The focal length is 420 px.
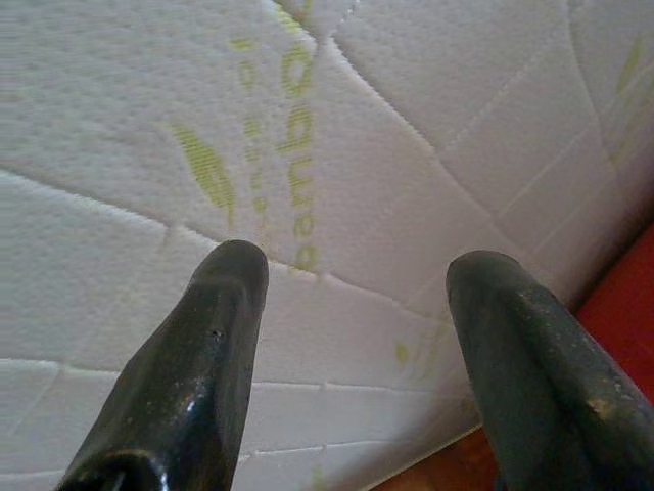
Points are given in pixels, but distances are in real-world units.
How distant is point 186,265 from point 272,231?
0.151 feet

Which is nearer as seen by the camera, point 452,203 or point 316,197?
point 316,197

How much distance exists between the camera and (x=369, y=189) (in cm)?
22.5

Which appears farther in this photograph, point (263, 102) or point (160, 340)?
point (263, 102)

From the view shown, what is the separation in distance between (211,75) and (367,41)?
0.218ft

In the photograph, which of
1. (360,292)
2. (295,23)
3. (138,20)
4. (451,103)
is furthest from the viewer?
(360,292)

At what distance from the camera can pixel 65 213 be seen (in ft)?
0.526

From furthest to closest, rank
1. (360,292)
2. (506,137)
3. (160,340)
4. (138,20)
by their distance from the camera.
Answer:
(360,292)
(506,137)
(138,20)
(160,340)

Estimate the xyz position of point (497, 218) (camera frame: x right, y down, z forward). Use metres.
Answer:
(0.123, -0.022, 0.300)

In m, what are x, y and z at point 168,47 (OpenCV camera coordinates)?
(-0.055, -0.069, 0.139)

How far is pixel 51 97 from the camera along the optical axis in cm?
13.4

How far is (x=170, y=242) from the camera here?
191mm

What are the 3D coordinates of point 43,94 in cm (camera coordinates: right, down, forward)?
(-9.3, -5.0, 13.2)

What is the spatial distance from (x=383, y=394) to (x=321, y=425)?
70 millimetres

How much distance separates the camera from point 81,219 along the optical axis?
16.5cm

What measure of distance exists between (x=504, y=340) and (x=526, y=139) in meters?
0.224

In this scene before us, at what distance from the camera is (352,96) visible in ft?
0.604

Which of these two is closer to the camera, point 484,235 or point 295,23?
point 295,23

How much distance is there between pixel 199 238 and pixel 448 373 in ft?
1.183

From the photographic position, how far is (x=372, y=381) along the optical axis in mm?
383

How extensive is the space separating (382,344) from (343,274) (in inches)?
4.33

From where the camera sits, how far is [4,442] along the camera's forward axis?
228 millimetres

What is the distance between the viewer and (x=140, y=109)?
0.148m
